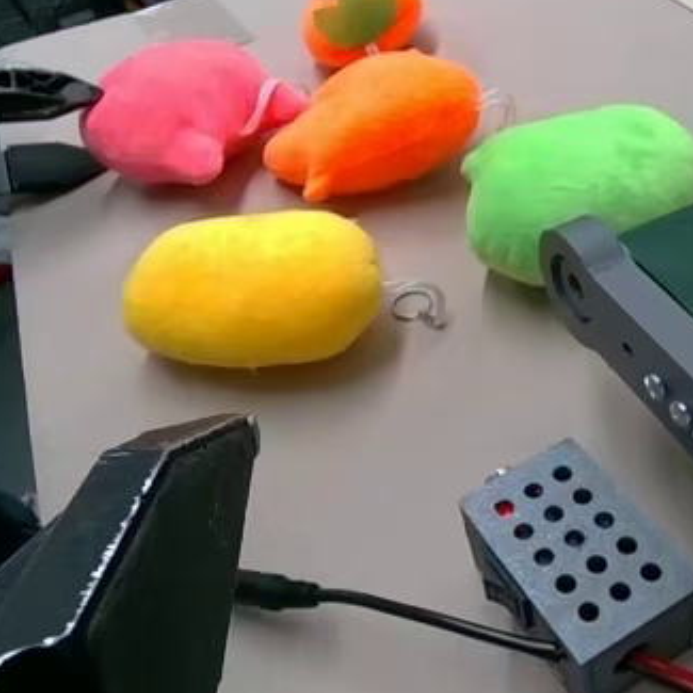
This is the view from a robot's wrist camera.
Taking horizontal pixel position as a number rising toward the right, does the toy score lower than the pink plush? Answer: no
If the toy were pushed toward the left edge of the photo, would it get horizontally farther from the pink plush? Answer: no
